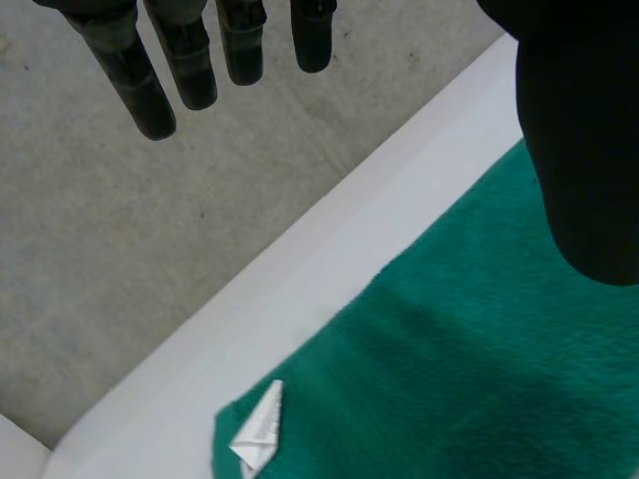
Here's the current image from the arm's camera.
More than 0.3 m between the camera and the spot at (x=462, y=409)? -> No
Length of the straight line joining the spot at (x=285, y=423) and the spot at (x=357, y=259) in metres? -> 0.169 m
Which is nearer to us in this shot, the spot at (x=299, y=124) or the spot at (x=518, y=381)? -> The spot at (x=518, y=381)
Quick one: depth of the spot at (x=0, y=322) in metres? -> 0.553 m
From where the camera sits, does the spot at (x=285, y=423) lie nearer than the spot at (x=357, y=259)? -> Yes
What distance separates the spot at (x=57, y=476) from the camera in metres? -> 0.473 m
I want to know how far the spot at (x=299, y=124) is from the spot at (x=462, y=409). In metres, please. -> 0.532 m
